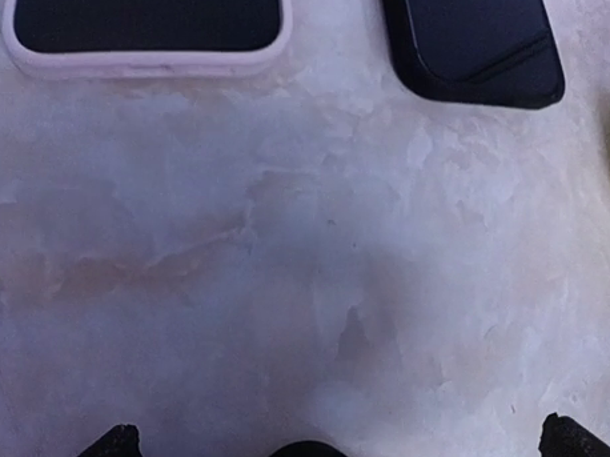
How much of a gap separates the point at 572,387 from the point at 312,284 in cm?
11.9

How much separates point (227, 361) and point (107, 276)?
0.04 metres

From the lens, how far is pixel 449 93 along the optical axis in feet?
0.46

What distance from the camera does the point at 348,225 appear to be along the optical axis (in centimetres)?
13.0

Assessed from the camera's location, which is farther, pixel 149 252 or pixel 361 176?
pixel 361 176

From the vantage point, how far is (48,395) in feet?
0.32

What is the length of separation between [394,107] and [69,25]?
9.6 centimetres

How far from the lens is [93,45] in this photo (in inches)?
3.85

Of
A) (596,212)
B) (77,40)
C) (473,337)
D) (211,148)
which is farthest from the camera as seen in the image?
(596,212)

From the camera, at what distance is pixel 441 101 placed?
14.8 cm

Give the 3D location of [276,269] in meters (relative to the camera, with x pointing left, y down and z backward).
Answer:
(0.007, 0.011, -0.121)

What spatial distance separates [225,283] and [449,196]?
7.5cm

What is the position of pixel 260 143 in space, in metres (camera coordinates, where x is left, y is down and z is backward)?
(0.012, -0.023, -0.123)

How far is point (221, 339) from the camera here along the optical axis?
0.11 meters

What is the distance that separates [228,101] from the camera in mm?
121

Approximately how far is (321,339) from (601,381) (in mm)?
134

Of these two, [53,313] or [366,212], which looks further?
[366,212]

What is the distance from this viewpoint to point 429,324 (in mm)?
136

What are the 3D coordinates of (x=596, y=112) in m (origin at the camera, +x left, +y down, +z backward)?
(-0.134, -0.054, -0.185)

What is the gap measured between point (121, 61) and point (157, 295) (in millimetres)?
56

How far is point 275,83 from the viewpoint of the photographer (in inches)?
4.99

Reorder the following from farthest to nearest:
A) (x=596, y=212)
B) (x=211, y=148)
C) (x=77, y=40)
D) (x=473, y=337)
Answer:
(x=596, y=212), (x=473, y=337), (x=211, y=148), (x=77, y=40)

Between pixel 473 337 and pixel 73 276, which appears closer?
pixel 73 276
